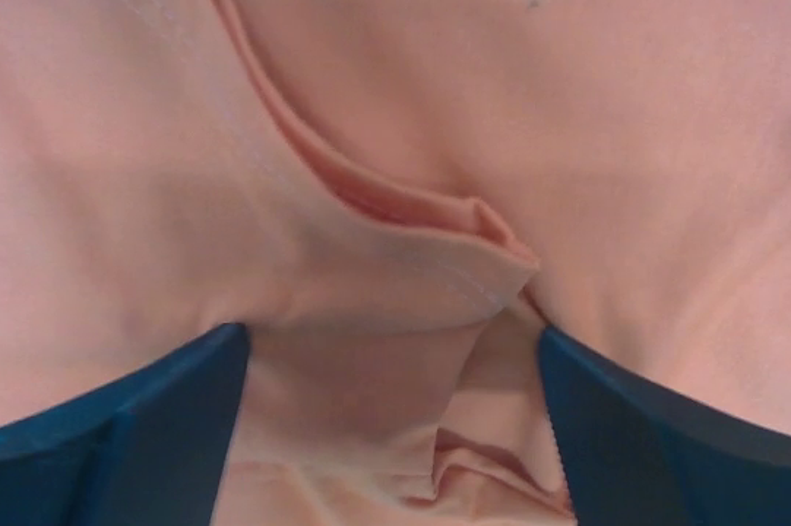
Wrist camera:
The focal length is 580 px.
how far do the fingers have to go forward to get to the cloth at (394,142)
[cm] 2.9
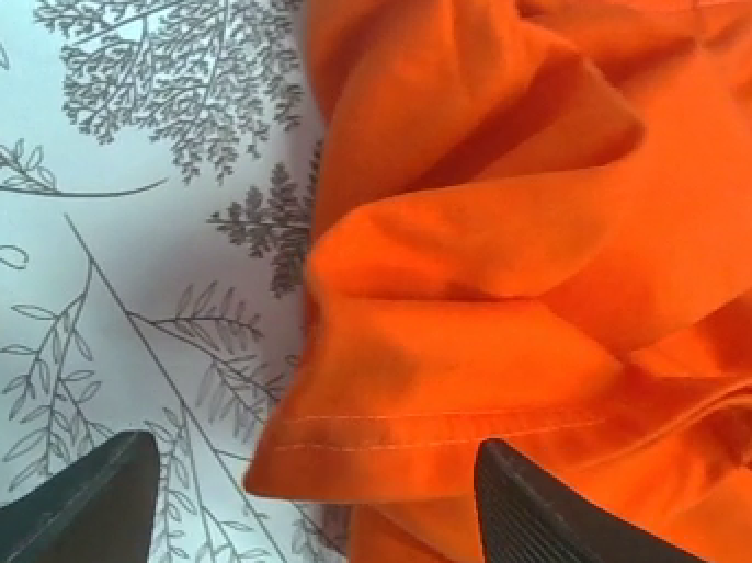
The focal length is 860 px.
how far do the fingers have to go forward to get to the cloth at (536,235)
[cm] 4.4
